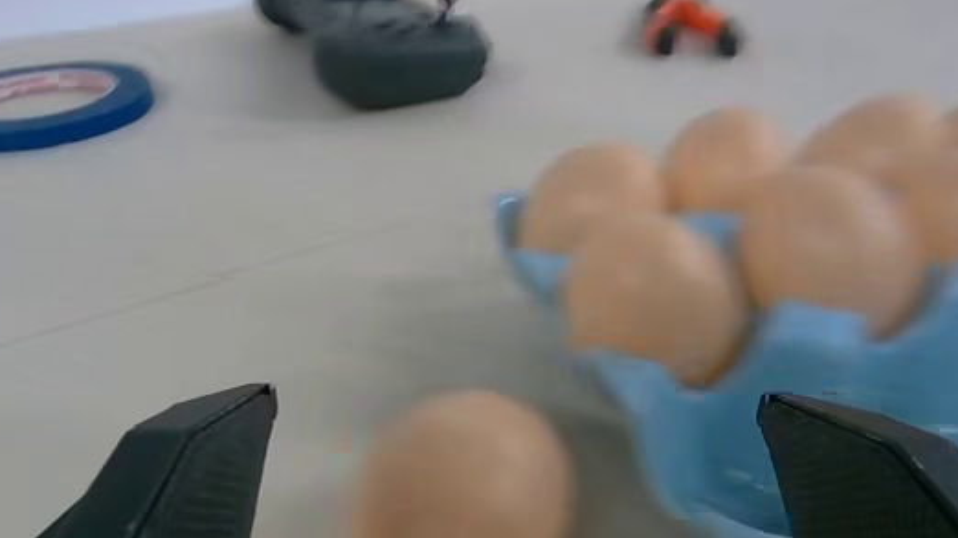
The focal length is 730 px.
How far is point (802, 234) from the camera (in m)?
0.154
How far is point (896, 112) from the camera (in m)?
0.205
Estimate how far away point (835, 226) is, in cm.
15.3
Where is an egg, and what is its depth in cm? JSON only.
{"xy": [826, 241], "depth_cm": 15.2}
